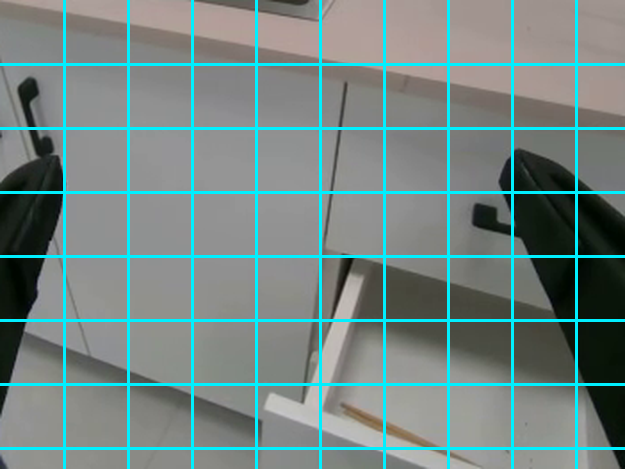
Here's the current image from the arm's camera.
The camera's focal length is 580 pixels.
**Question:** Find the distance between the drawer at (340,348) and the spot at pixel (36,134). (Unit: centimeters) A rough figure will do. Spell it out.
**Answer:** forty-two centimetres

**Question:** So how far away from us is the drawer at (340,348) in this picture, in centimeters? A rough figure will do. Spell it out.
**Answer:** sixty-two centimetres

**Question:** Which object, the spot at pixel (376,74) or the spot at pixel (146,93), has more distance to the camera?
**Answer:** the spot at pixel (146,93)

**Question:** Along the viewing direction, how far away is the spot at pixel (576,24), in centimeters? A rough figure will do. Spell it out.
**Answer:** fifty-eight centimetres

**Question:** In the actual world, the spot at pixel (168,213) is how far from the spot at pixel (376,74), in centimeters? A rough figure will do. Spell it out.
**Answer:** thirty-three centimetres

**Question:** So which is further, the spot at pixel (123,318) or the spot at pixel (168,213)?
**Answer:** the spot at pixel (123,318)

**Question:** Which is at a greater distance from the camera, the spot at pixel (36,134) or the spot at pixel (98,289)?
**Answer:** the spot at pixel (98,289)

